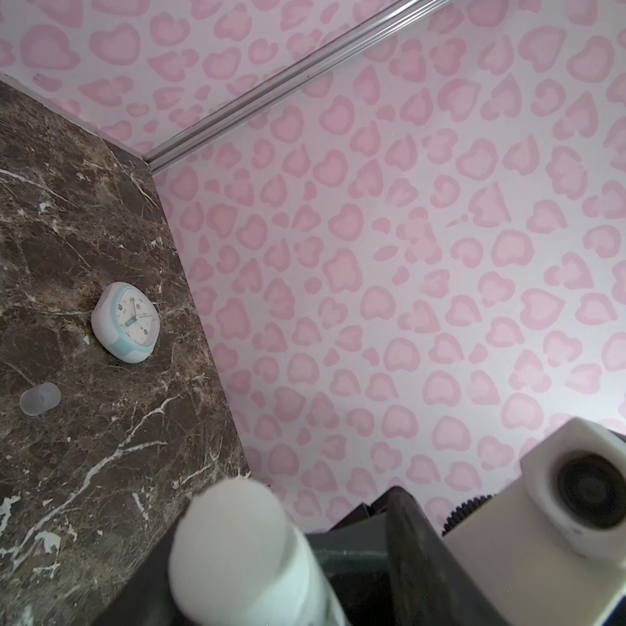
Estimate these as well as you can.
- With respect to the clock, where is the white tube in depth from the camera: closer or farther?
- Closer.
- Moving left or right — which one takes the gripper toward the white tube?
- Left.
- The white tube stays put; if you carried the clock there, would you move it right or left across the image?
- Right.
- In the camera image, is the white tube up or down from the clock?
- Down.
